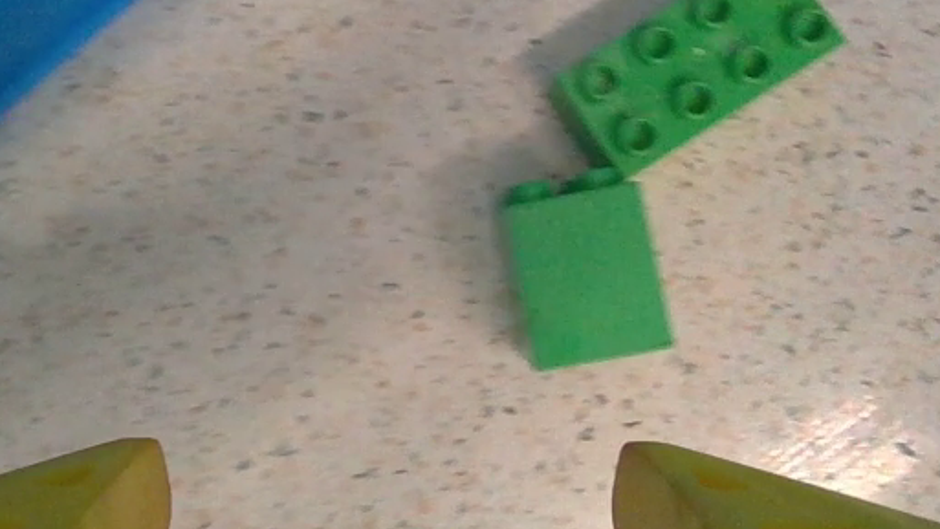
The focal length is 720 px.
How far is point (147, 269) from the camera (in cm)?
20.1
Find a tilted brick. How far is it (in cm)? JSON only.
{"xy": [583, 271], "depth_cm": 16.0}
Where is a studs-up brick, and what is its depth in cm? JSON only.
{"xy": [699, 55], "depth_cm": 17.2}
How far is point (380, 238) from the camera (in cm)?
19.6
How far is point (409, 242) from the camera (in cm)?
19.5
